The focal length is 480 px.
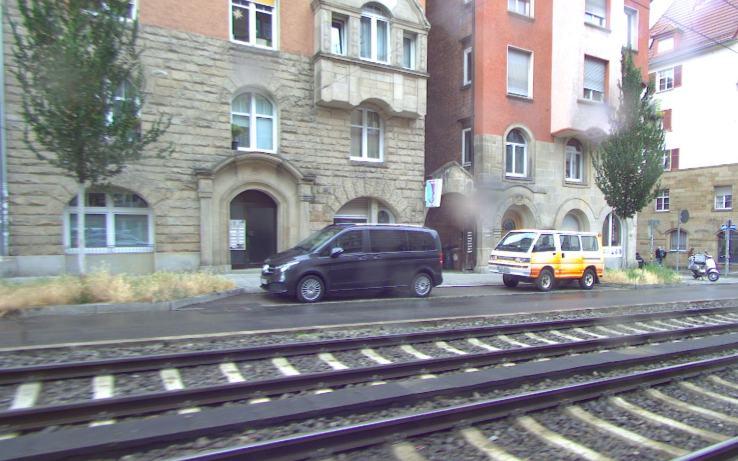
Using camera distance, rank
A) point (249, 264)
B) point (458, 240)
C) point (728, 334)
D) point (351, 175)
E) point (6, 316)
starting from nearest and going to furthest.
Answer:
point (728, 334) → point (6, 316) → point (249, 264) → point (351, 175) → point (458, 240)

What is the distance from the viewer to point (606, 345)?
719 centimetres

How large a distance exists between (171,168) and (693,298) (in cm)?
1513

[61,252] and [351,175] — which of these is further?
[351,175]

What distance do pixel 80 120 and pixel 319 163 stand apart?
7715 mm

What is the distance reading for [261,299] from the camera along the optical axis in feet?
36.7

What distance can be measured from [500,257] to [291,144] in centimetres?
780

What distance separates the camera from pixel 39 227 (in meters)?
13.1

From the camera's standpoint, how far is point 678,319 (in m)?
9.93

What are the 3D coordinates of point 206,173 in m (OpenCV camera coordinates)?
(-4.84, -1.64, 14.78)

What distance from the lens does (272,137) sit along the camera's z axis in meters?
16.3

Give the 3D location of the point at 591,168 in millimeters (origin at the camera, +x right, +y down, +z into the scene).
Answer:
(11044, -2970, 23647)

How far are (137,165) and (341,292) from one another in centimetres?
688

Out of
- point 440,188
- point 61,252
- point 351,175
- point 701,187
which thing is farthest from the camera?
point 701,187

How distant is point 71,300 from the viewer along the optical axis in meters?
9.28

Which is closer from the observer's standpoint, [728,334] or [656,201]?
[728,334]

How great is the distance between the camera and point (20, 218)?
42.2 ft

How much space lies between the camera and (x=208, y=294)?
11.3 m

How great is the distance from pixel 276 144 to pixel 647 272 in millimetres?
14829

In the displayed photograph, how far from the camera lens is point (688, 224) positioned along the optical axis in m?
37.9

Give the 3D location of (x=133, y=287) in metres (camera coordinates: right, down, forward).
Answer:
(-4.80, 1.12, 10.05)

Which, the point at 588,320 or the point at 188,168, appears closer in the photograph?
the point at 588,320

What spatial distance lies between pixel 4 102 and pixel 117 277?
20.7 feet
